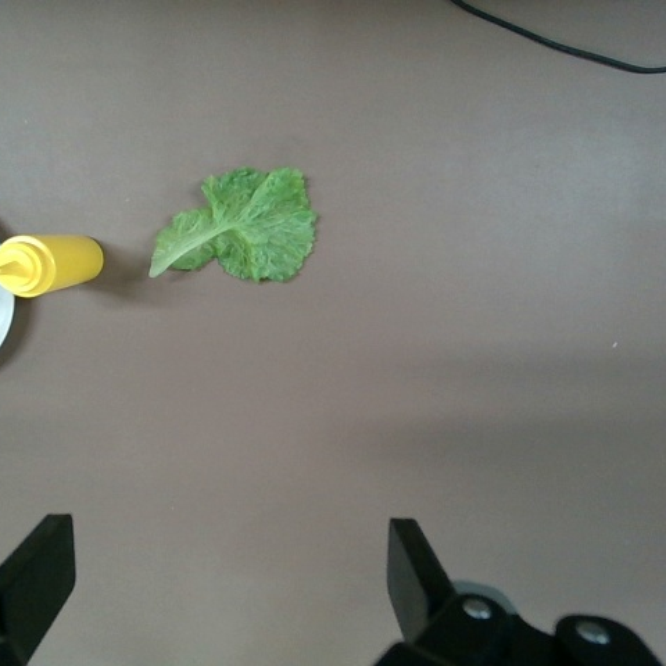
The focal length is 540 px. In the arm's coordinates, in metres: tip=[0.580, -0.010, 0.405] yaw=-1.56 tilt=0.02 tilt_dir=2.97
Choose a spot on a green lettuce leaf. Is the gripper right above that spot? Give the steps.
Green lettuce leaf: pixel (257, 222)
Spot straight below the gripper: (258, 338)
Error right in the picture ≈ 0.001 m
Error up in the picture ≈ 0.117 m
Picture right, in the arm's axes = (cos(yaw), sin(yaw)) = (cos(-1.56), sin(-1.56)) = (0.011, -1.000)
Picture up, in the arm's axes = (-sin(yaw), cos(yaw)) = (1.000, 0.011)
Move = error right · picture right + error up · picture up = 0.001 · (0.011, -1.000) + 0.117 · (1.000, 0.011) = (0.117, 0.000) m
New position = tip + move = (0.580, -0.010) + (0.117, 0.000) = (0.697, -0.010) m
Distance to move = √(0.117² + 0.000²) = 0.117 m
Lined up (within 0.02 m)? 0.117 ≥ 0.02, so no
